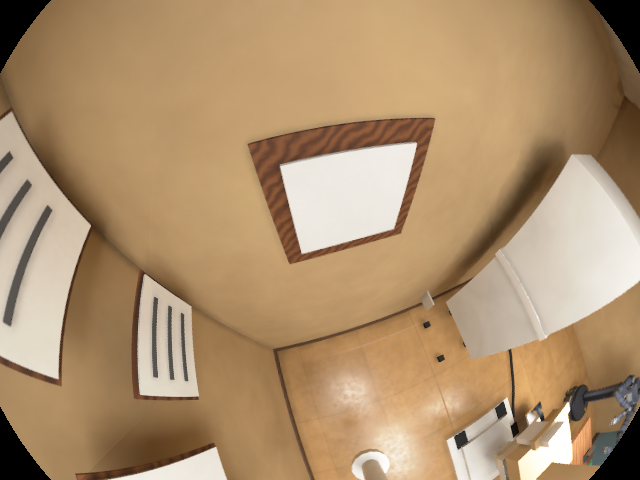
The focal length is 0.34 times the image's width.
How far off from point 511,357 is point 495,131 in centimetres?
262.0

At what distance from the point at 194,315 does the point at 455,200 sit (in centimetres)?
116.8

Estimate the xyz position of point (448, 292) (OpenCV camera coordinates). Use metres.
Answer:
(1.481, 0.605, 2.156)

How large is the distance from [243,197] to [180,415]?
71.1 cm

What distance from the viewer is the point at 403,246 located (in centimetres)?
87.8

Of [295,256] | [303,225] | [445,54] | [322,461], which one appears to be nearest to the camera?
[445,54]

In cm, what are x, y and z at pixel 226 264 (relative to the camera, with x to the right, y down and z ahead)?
(-29.7, 7.8, 64.4)

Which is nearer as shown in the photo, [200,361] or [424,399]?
[200,361]

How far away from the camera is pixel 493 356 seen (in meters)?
1.648

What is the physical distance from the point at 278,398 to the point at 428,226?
1723 millimetres

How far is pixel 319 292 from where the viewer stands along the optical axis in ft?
3.328

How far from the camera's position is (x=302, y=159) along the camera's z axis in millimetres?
418

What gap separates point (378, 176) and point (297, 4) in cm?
41.2

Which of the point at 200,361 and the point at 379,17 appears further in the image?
the point at 200,361

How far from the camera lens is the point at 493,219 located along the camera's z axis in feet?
3.226

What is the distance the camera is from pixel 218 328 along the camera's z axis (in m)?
0.983

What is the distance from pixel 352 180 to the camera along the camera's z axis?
1.613 feet

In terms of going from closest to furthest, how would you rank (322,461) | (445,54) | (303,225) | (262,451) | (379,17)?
1. (379,17)
2. (445,54)
3. (303,225)
4. (262,451)
5. (322,461)

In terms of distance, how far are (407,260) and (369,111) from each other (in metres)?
0.808

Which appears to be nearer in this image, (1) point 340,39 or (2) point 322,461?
(1) point 340,39

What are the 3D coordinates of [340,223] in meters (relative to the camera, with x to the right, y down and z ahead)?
(0.058, -0.046, 0.609)

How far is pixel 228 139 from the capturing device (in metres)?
0.346

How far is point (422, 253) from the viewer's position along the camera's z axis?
1.006m
